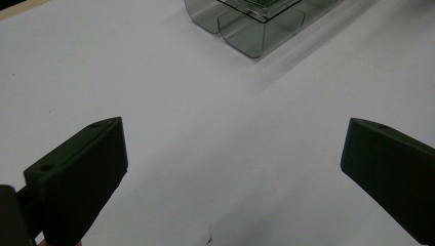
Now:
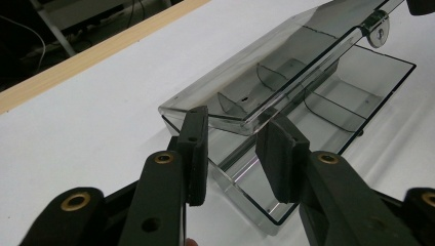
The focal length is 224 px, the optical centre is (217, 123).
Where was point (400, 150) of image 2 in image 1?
[362, 18]
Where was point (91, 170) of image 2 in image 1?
[121, 36]
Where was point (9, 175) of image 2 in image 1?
[54, 41]
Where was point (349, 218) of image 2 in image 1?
on the gripper
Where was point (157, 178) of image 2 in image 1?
on the gripper
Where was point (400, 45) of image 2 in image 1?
out of view
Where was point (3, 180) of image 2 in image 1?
[50, 44]
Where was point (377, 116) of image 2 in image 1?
[349, 0]
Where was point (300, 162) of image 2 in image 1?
on the gripper
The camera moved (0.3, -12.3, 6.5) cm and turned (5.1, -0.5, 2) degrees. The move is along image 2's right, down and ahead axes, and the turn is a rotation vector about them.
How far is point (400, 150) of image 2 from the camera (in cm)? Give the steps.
Match in image 1: (362, 18)
Lens distortion: small
With the camera's turn undone = (362, 18) rotated by (-5.1, 0.5, -2) degrees = (356, 36)
Shift in y = 36 - 150 = -114 px
Pixels from centre = 36 - 123 = -87 px
Depth = (focal length * move down - pixels from centre * move ahead) / shift = (224 * (-12.3) - (-87) * 6.5) / (-114) = (-2755.2 - (-565.5)) / (-114) = -2189.7 / (-114) = 19.2 cm
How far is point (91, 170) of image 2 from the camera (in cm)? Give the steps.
Match in image 1: (121, 36)
Lens distortion: small
With the camera's turn undone = (121, 36) rotated by (-5.1, 0.5, -2) degrees = (124, 62)
Shift in y = 62 - 170 = -108 px
Pixels from centre = 62 - 123 = -61 px
Depth = (focal length * move down - pixels from centre * move ahead) / shift = (224 * (-12.3) - (-61) * 6.5) / (-108) = (-2755.2 - (-396.5)) / (-108) = -2358.7 / (-108) = 21.8 cm
